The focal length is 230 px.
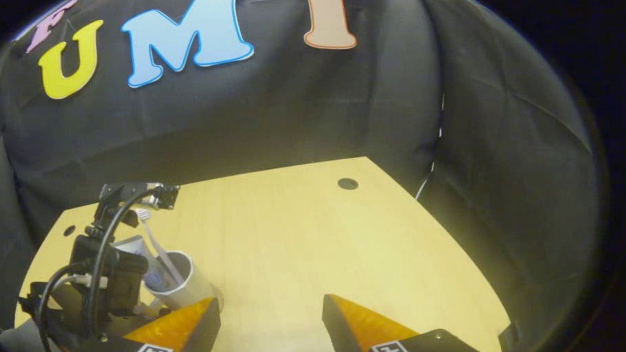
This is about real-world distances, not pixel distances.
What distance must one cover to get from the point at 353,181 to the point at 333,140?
15.5 cm

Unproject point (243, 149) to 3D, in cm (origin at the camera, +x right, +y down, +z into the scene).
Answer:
(-19.1, -8.9, 59.4)

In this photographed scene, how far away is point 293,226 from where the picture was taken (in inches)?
17.30

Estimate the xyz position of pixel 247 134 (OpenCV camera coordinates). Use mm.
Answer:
(-174, -132, 578)

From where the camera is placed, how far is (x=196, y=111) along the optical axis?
503 mm

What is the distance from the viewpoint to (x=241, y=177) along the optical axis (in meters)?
0.625

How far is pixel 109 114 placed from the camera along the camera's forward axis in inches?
15.95

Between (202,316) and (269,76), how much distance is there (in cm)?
57.5

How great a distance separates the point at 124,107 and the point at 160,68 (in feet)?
0.523

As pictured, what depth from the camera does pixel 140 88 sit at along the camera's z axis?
41.6cm

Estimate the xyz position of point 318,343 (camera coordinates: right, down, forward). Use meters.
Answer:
(0.022, 0.249, 0.216)

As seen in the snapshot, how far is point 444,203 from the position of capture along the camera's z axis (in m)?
0.652

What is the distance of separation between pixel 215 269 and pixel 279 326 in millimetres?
164

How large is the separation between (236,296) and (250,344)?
0.093 meters

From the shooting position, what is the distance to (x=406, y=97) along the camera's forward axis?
60.0 centimetres

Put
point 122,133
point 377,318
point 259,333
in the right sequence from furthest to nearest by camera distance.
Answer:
point 122,133, point 259,333, point 377,318

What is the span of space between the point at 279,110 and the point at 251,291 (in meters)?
0.492

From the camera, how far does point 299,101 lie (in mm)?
570

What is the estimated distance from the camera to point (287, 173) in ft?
2.110

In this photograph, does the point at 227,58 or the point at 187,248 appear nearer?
the point at 187,248

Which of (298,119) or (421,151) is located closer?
(298,119)

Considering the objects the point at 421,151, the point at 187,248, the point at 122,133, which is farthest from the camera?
the point at 421,151
